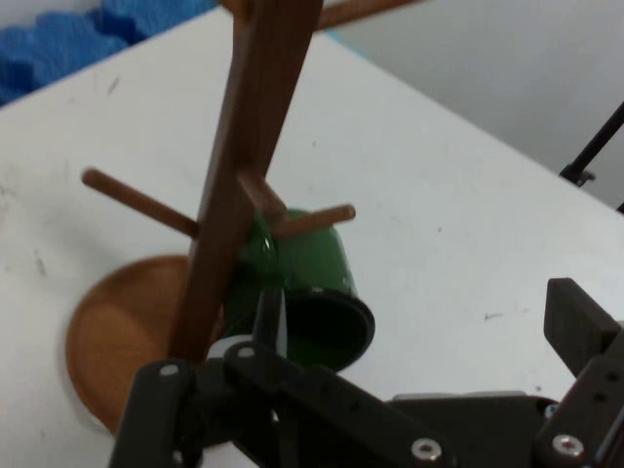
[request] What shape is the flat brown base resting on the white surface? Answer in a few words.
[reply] A round disc
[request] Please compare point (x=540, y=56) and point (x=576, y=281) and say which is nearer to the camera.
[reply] point (x=576, y=281)
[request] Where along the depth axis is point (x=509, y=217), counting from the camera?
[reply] approximately 61.9 cm
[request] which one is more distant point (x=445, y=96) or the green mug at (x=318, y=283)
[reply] point (x=445, y=96)
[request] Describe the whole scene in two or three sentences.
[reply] A brown wooden stand with several pegs rises from a white tabletop, with a green mug beside its post. Black gripper parts fill the bottom of the view, close to the mug. Something blue and lumpy sits in the top left corner, and a thin black rod shows at the right edge.
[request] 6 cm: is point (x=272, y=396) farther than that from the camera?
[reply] yes
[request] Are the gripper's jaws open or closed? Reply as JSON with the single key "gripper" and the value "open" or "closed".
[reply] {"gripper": "open"}
